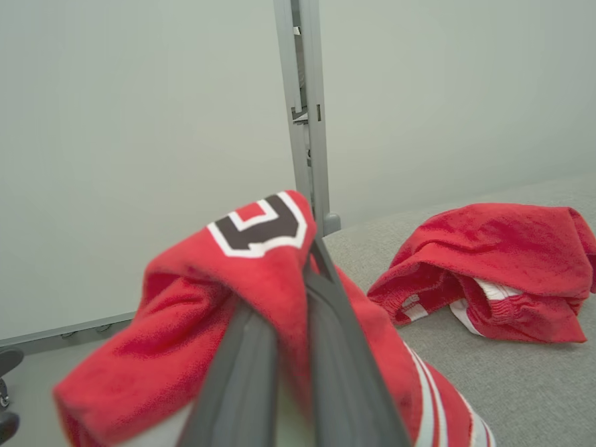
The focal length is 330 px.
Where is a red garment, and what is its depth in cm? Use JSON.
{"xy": [507, 260], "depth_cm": 27.0}
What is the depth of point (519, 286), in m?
0.26
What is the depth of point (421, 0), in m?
0.64
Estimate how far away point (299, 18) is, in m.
0.63
